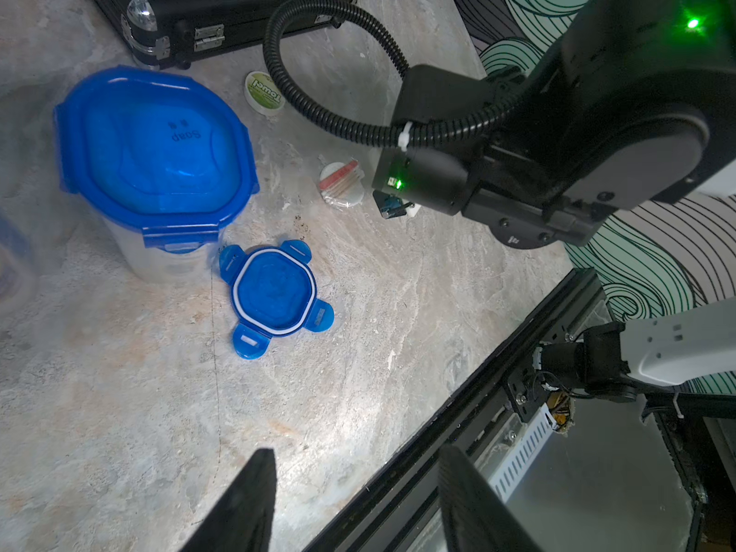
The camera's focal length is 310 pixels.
To line the gripper up with the blue lid at x=155, y=146 in its own frame, it must move 7 cm up.
Judging by eye, the blue lid at x=155, y=146 is 15 cm from the camera.
Relative to the jaws, the side-to-side position of the blue lid at x=155, y=146 is 10 cm left.
